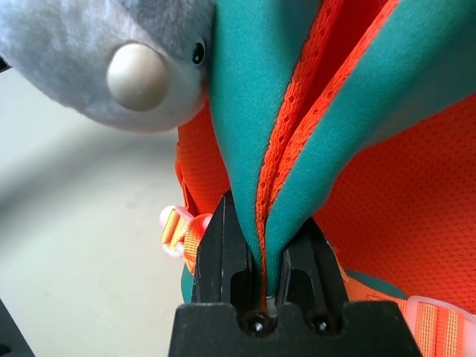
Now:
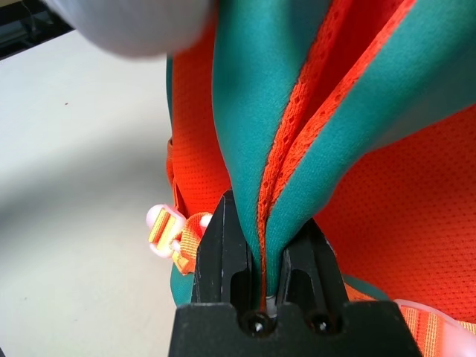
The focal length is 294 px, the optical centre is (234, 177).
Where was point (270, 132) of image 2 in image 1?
[265, 132]
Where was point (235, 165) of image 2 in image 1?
[231, 166]
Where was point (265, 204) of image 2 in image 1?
[263, 205]
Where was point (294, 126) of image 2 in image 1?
[289, 125]
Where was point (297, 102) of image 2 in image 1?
[291, 101]
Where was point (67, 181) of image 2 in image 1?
[78, 186]
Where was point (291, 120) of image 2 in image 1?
[286, 120]
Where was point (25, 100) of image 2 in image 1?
[36, 109]
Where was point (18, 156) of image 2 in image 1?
[32, 163]
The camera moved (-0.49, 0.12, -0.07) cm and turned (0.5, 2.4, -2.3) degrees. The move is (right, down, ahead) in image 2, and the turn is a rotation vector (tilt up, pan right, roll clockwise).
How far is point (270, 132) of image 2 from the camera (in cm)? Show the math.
Match in image 1: (265, 132)
Lens distortion: small
Corrected for the turn = (265, 132) rotated by (-0.5, -2.4, 2.3) degrees = (254, 136)
Disparity in x = 254 - 270 = -16 px
Pixels from centre = 254 - 234 = 20 px
Depth = (focal length * move right - pixels from centre * move ahead) / disparity = (294 * (-0.49) - 20 * (-0.07)) / (-16) = (-144.06 - (-1.4)) / (-16) = -142.66 / (-16) = 8.9 cm
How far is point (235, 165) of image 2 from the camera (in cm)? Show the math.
Match in image 1: (231, 166)
Lens distortion: small
Corrected for the turn = (231, 166) rotated by (-0.5, -2.4, 2.3) degrees = (219, 168)
Disparity in x = 219 - 235 = -16 px
Pixels from centre = 219 - 234 = -15 px
Depth = (focal length * move right - pixels from centre * move ahead) / disparity = (294 * (-0.49) - (-15) * (-0.07)) / (-16) = (-144.06 - 1.05) / (-16) = -145.11 / (-16) = 9.1 cm
